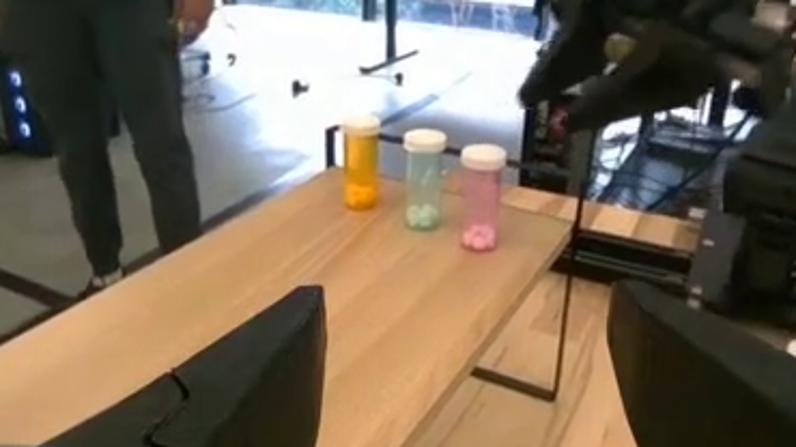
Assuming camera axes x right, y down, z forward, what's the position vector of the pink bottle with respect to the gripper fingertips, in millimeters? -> (39, -42, 308)
